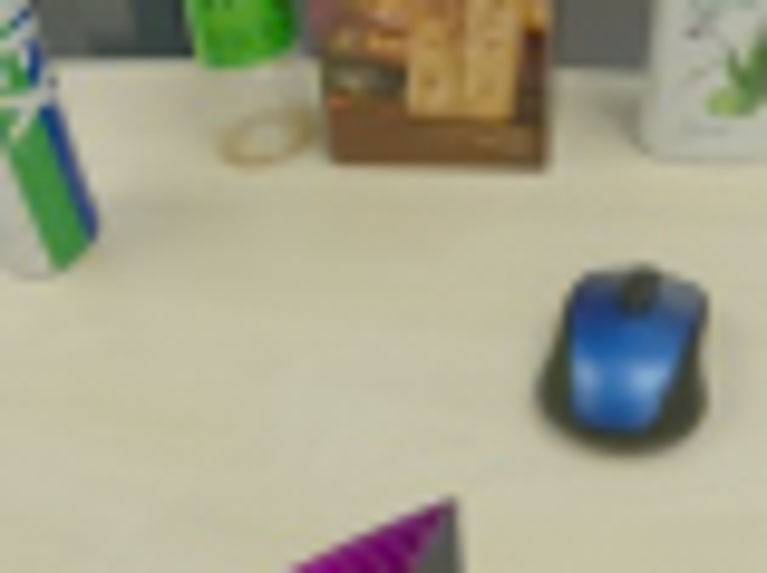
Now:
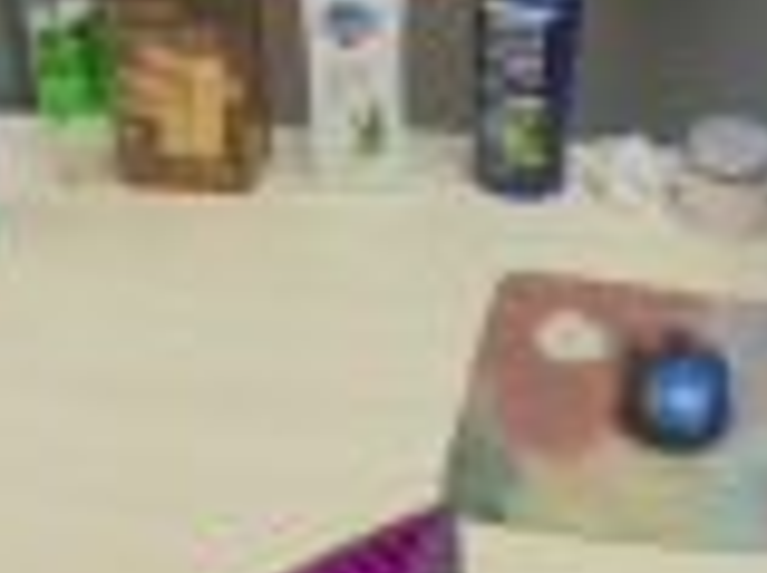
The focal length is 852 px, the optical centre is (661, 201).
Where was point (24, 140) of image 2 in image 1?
[166, 100]
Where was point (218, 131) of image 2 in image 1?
[507, 75]
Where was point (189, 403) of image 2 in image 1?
[572, 556]
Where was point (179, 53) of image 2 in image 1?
out of view
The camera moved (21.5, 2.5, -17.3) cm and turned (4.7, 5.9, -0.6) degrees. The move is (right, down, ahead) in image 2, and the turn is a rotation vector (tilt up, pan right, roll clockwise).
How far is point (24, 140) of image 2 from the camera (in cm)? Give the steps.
In image 1: (166, 100)
Lens distortion: too large to triangulate
Depth ≈ 62.8 cm
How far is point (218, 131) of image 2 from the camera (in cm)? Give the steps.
In image 1: (507, 75)
Lens distortion: too large to triangulate
Depth ≈ 57.4 cm
